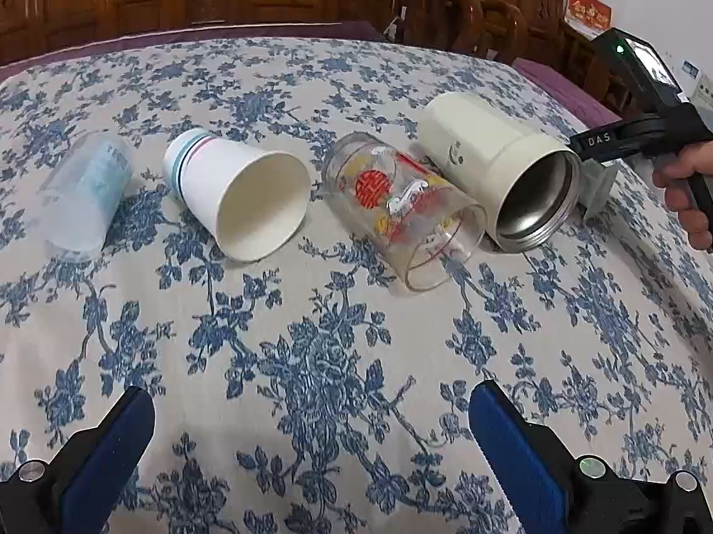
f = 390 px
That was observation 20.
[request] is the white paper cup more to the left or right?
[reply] left
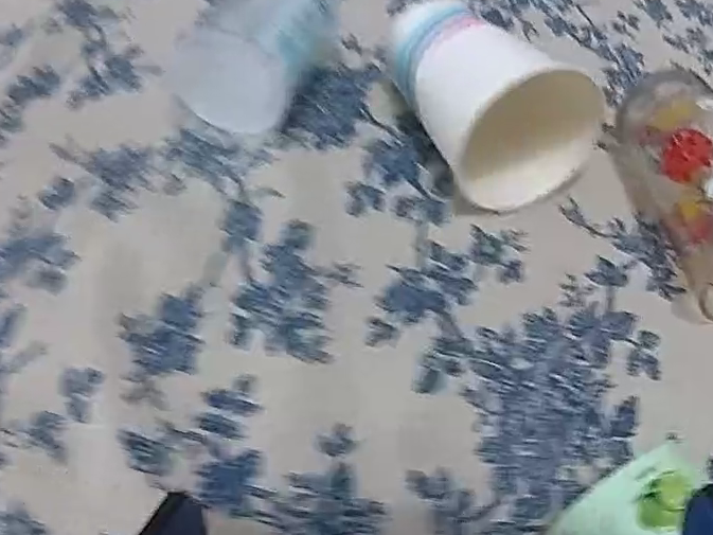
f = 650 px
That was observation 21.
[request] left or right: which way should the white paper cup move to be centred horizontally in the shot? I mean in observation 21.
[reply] left
